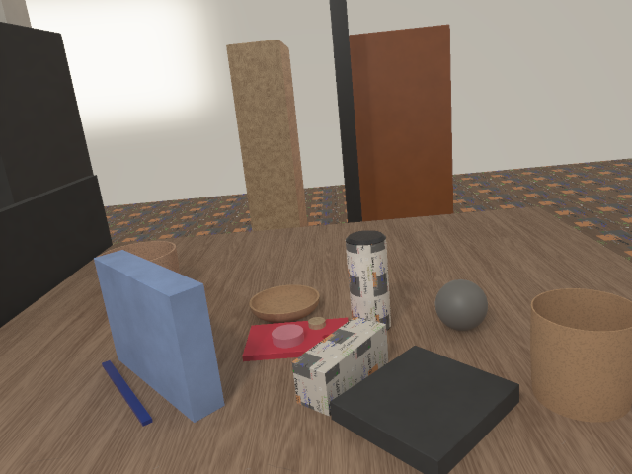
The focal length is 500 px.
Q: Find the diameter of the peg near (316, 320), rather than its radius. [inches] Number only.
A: 0.9
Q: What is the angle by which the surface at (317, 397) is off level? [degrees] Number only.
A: 90
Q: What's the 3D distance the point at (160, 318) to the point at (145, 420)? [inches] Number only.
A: 4.5
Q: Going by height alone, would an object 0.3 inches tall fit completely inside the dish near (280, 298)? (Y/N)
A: Y
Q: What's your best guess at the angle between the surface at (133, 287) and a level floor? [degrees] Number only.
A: 90
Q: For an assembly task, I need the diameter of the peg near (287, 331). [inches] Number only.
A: 1.7
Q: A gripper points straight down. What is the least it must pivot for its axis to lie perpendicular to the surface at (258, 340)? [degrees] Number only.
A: 0
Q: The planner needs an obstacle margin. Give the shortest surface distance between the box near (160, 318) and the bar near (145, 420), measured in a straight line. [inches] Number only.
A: 0.4
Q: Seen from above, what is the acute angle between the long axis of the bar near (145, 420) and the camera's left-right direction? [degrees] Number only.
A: 53
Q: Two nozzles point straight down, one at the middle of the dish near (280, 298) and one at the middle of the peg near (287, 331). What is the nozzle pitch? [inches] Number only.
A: 4.4
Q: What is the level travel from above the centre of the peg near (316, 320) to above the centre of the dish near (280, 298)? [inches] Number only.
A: 3.6
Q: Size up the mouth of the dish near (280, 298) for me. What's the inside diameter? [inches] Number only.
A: 4.0
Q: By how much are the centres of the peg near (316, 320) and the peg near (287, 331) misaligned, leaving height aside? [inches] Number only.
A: 2.0
